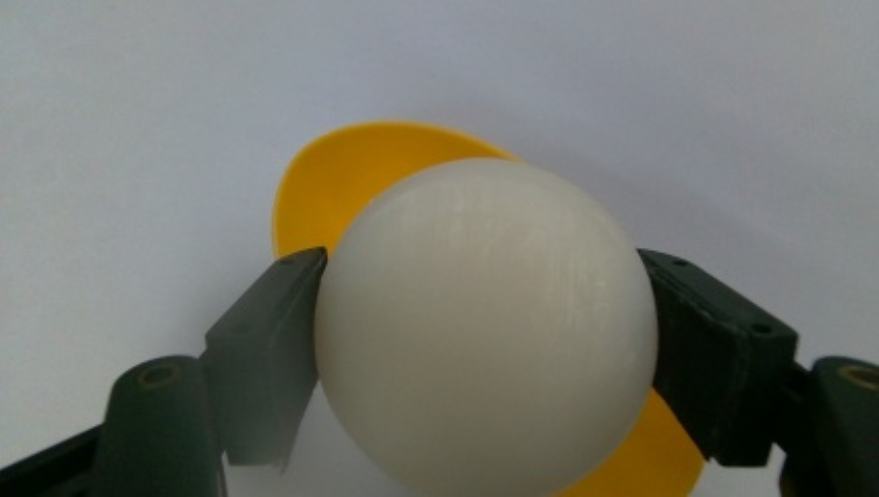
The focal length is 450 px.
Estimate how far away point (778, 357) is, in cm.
6.5
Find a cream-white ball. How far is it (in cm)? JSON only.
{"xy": [488, 328], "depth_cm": 7.3}
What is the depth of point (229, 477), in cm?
16.7
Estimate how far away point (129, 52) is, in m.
0.213
